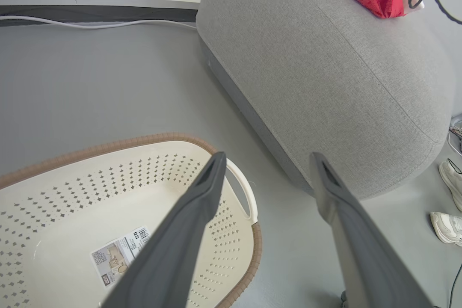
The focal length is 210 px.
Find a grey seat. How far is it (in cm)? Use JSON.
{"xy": [337, 86], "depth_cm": 32.7}
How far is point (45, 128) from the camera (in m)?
0.331
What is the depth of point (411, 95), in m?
0.313
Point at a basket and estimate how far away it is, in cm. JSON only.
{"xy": [114, 147], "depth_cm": 23.7}
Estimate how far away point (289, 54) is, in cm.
35.5
